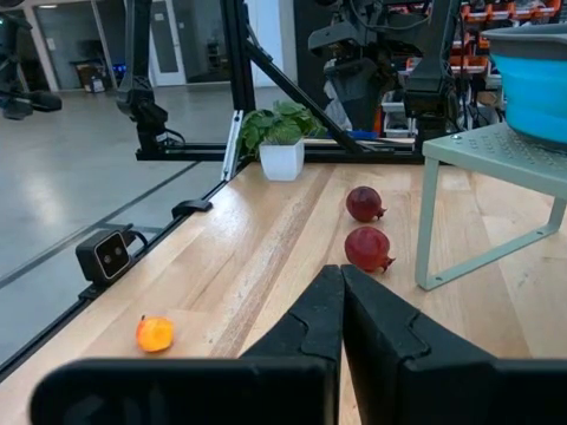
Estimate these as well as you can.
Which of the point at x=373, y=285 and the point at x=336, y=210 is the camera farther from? the point at x=336, y=210
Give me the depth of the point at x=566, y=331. 30.8 cm
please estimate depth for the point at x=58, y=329 37.0 cm
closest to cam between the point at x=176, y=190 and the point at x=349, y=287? the point at x=349, y=287
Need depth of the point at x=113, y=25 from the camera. 489.3 cm
